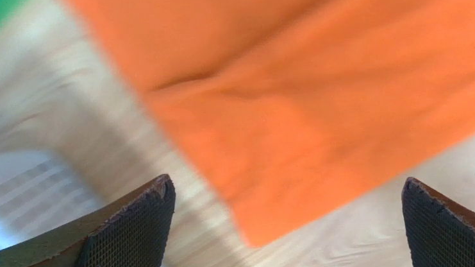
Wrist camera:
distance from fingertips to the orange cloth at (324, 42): 129 millimeters
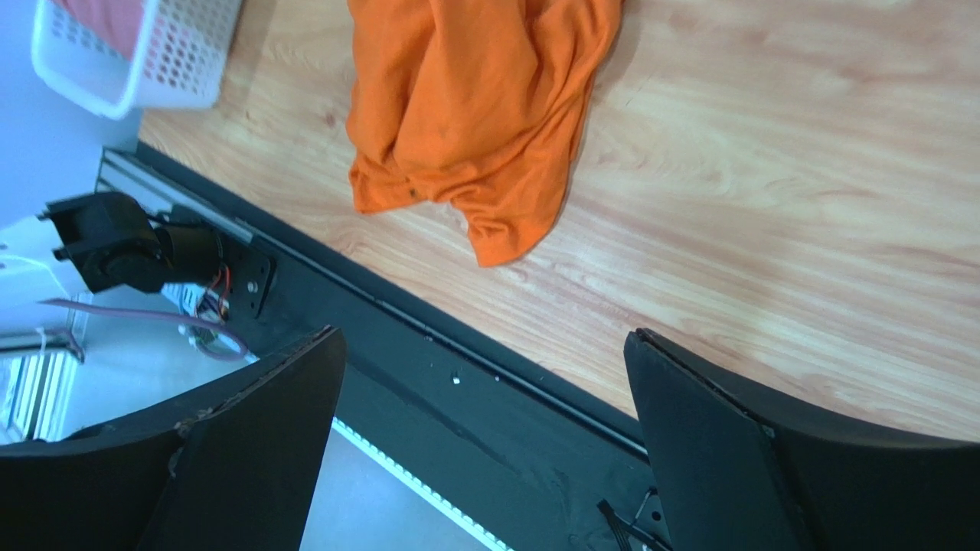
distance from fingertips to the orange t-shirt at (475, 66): 228 millimeters
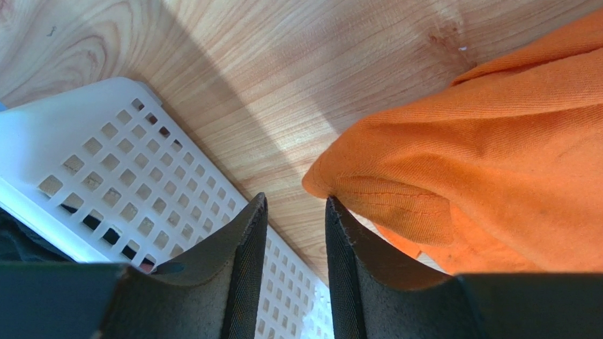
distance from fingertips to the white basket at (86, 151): 96 millimeters
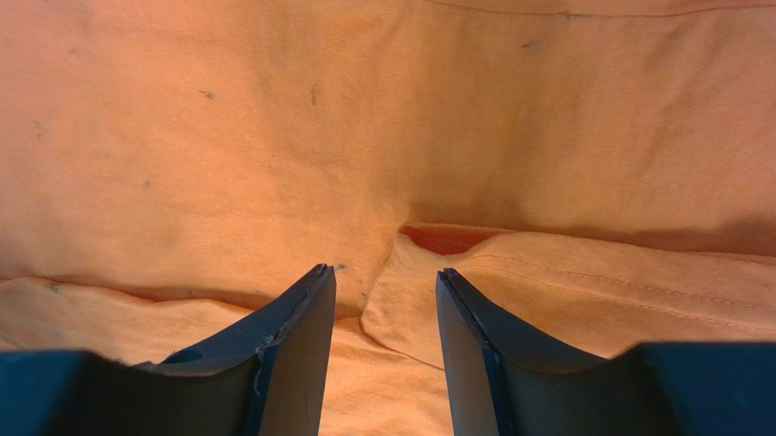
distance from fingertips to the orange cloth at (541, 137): 70 millimeters
